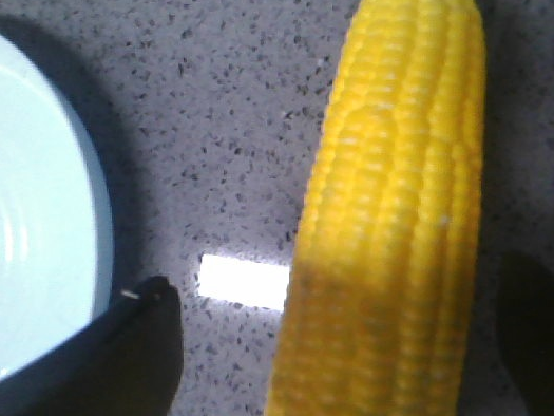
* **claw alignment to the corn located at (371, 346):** right by 6 mm, down by 8 mm
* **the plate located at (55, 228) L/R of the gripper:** left
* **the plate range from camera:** 190 mm
